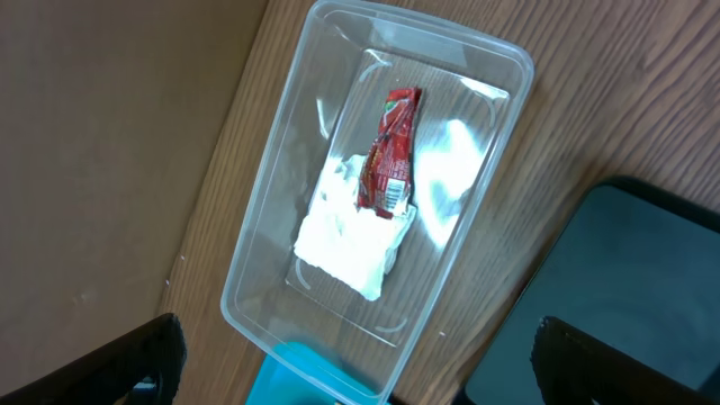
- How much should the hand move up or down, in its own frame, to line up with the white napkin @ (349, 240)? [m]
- Down: 0.135 meters.
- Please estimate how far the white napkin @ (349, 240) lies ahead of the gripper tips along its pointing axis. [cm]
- 27.7 centimeters.
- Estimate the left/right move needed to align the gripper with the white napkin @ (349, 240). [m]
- Left: 0.010 meters.
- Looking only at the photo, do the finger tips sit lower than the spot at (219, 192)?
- Yes.
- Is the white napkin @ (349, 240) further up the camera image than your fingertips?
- Yes.
